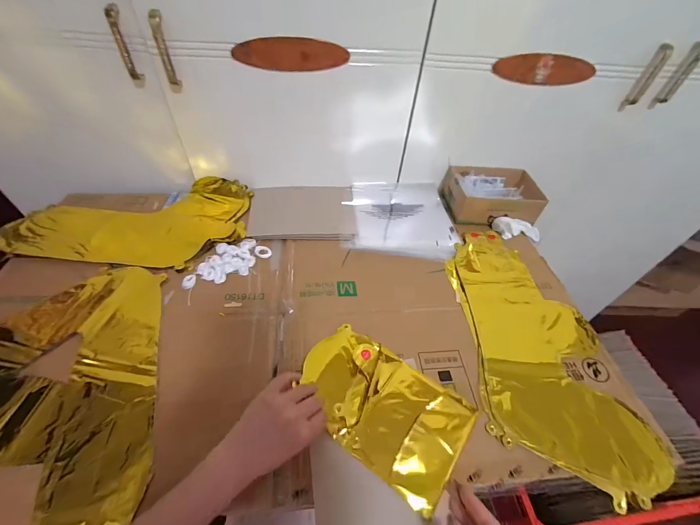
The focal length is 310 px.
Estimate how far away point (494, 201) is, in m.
0.66
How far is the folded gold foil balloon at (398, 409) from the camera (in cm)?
41.6
